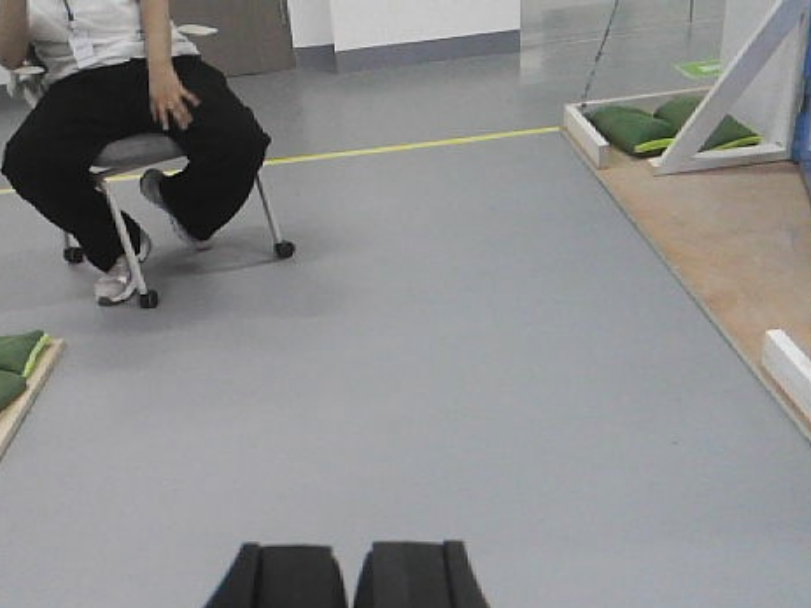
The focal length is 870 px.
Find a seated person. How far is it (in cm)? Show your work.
Position in the image: (128, 104)
Edges: (12, 188), (197, 49)
Size in pixels = sqrt((197 - 12)^2 + (188 - 49)^2) = 231 px
True size: about 57.7 cm
Distance from the camera = focal length * true size / size in pixels = 870 * 57.7 / 231 = 217.3 cm
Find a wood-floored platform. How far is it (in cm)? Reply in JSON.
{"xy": [724, 265], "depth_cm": 214.2}
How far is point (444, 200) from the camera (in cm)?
279.9
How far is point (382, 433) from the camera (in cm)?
171.7
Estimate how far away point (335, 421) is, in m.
1.768
